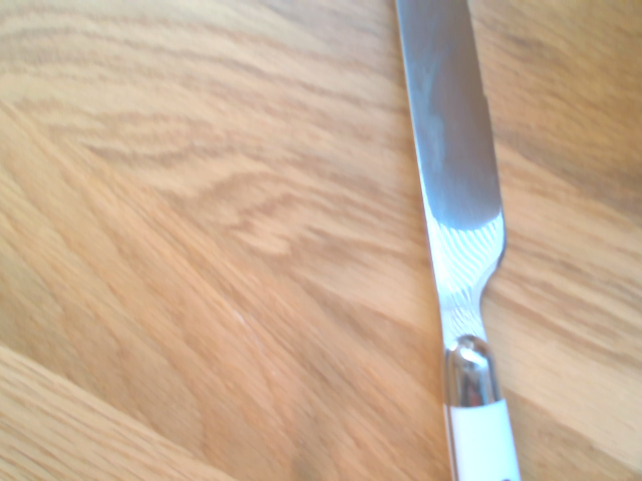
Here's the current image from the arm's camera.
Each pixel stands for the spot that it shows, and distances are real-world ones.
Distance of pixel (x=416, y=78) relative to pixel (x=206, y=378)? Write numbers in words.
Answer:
eighty-seven millimetres
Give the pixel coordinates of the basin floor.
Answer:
not in view
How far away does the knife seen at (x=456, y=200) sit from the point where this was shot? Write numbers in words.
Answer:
one hundred forty-two millimetres
